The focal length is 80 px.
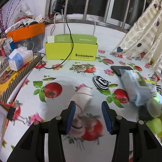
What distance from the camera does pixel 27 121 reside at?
0.504ft

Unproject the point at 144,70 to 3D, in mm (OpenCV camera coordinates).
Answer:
(458, -83, 415)

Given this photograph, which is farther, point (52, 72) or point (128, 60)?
point (128, 60)

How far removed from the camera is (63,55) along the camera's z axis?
37.5 cm

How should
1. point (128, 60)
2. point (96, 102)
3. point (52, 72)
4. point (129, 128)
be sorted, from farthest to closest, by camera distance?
point (128, 60) > point (52, 72) > point (96, 102) > point (129, 128)

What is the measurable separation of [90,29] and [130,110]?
0.522 meters

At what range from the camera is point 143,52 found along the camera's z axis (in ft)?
1.448

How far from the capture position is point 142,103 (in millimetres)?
186

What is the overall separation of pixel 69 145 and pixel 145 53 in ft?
2.479

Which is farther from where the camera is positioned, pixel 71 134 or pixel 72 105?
pixel 71 134

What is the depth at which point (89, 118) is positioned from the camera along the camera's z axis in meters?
0.184

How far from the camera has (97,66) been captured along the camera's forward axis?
0.369 meters

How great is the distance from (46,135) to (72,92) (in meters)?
0.153

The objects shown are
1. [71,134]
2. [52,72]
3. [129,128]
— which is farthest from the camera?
[52,72]

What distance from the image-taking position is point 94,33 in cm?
45.3

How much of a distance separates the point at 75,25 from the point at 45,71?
37.3 centimetres

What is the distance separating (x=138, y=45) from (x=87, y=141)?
2.068 feet

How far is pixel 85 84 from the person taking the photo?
273 mm

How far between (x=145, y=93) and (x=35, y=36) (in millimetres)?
654

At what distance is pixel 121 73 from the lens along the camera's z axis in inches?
11.77

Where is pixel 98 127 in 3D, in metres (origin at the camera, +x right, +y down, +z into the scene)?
(0.043, 0.119, 0.165)

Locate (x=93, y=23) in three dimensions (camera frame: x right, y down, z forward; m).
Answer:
(0.074, -0.392, 0.408)

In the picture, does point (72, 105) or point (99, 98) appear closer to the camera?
point (72, 105)
